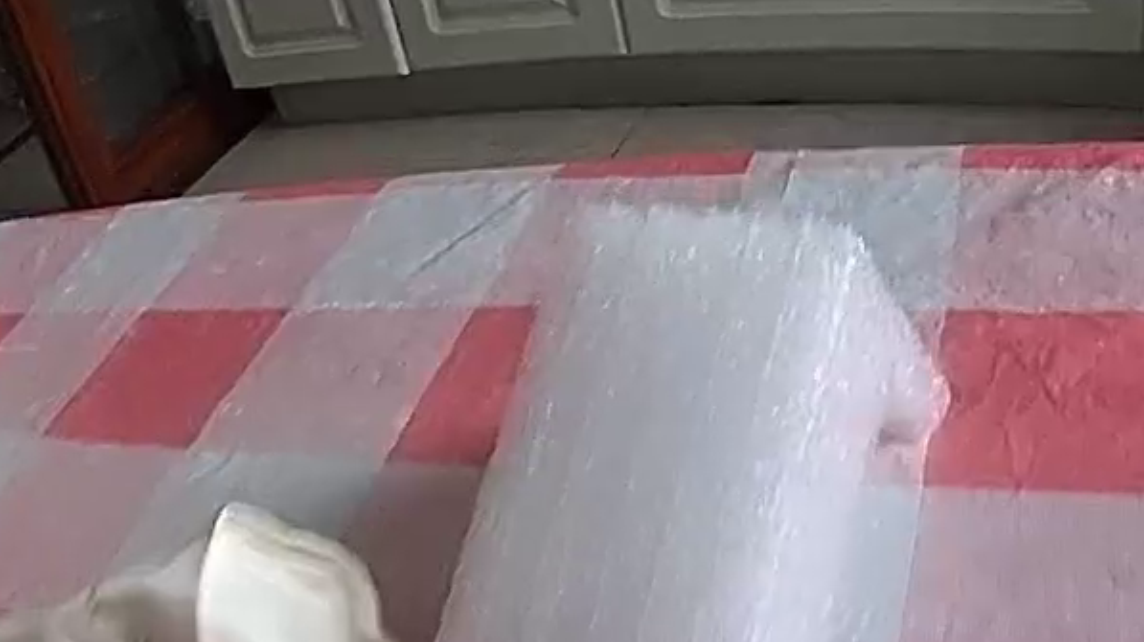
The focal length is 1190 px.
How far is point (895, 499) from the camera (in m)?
0.219
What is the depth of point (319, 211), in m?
0.345
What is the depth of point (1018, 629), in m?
0.190
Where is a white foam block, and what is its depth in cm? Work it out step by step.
Position in the image: (717, 376)
Edge pixels: (514, 411), (849, 526)
Span in pixels = √((849 - 514)² + (526 - 411)²) = 354 px
True span ≈ 5.6 cm
Depth = focal length × true span / span in pixels = 1190 × 5.6 / 354 = 18.8 cm
